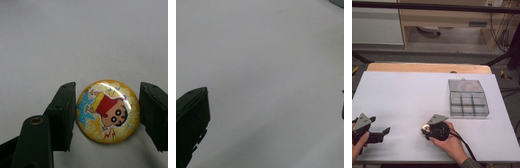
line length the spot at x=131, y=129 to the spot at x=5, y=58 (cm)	13
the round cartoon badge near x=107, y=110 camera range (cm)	9
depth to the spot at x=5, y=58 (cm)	15
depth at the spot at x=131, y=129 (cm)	8
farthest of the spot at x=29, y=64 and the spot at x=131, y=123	spot at x=29, y=64
